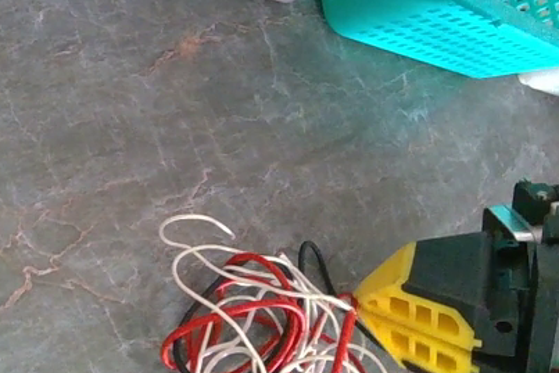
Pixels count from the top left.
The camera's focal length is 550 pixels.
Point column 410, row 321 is 0.073 m above the tabletop.
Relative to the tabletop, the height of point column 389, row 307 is 0.064 m.
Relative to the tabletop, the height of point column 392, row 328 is 0.059 m.
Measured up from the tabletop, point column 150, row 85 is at 0.000 m.
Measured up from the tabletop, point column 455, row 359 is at 0.088 m.
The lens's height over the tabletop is 0.233 m.
